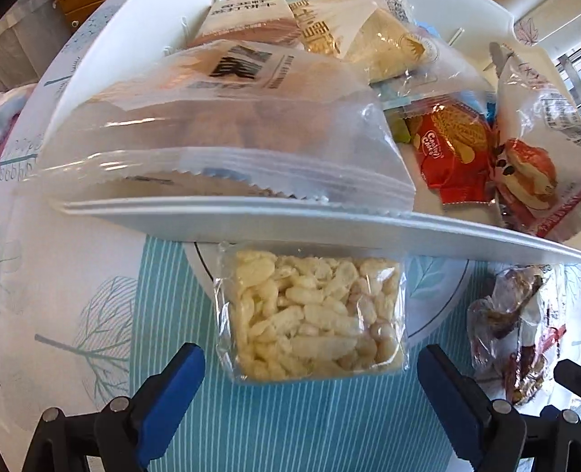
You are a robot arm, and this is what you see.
Operator: From where the camera is, is the point at (177, 94) the more distant one compared to the point at (146, 272)? (yes/no)
Robot: no
Operator: Next: the point at (471, 198) or the point at (346, 369), which is closer to the camera?
Robot: The point at (346, 369) sits closer.
Operator: Which is the far one, the point at (430, 369) or the point at (311, 376)?
Robot: Farther: the point at (311, 376)
